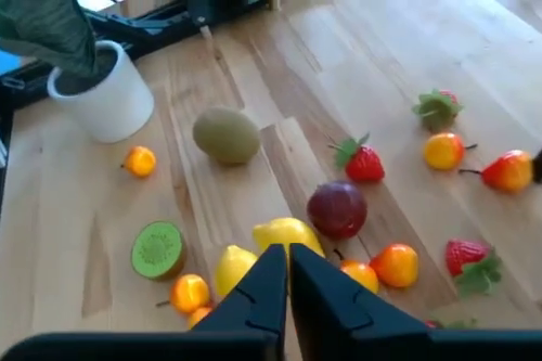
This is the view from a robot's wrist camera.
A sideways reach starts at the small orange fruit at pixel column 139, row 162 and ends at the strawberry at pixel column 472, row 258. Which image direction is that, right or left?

right

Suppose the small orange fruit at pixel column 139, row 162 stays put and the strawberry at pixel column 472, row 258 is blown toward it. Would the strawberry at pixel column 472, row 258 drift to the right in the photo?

no

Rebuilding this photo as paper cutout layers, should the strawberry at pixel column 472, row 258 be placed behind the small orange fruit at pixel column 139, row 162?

no

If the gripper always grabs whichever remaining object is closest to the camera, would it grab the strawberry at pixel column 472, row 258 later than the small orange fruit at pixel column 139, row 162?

no

